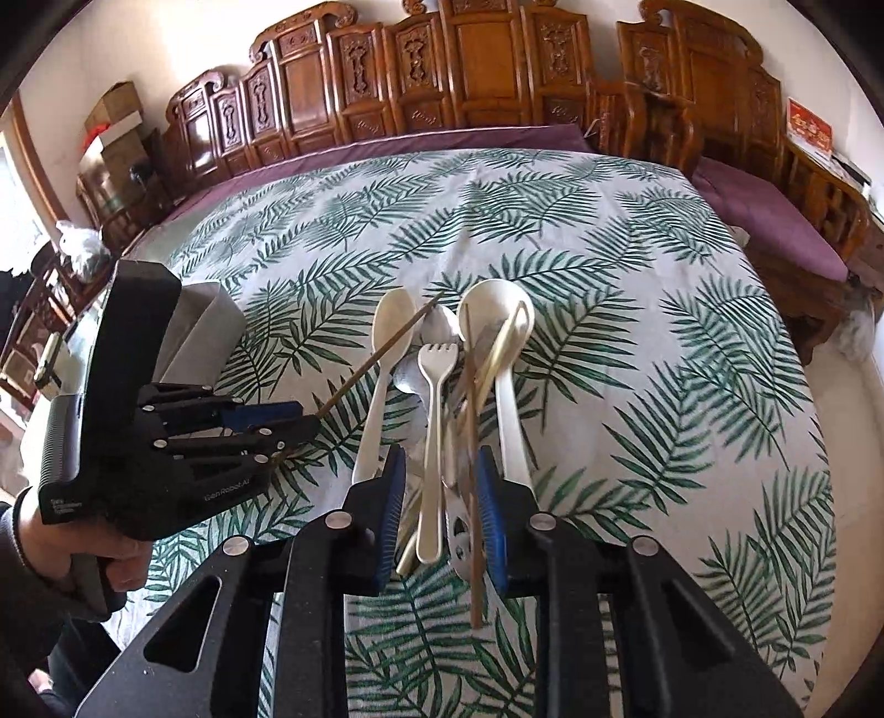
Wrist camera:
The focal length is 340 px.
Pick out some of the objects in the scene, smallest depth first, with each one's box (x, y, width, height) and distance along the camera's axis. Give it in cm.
white plastic fork: [416, 344, 42, 220], 21.3 cm
white plastic spoon: [457, 279, 78, 211], 24.3 cm
white plastic spoon: [352, 288, 63, 195], 25.6 cm

